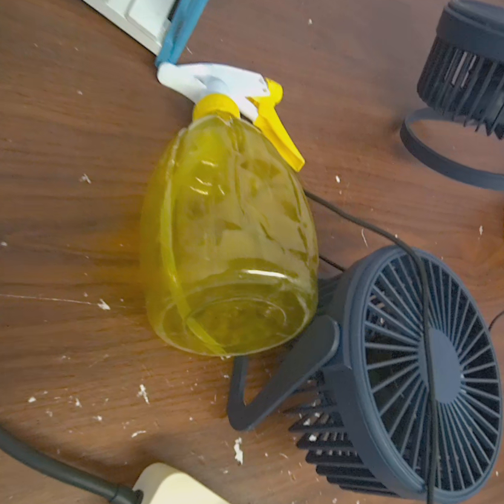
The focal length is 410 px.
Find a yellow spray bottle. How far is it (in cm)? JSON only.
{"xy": [229, 230], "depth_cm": 17.7}
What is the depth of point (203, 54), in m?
0.29
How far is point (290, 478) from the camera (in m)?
0.27
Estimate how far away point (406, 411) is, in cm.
19.8
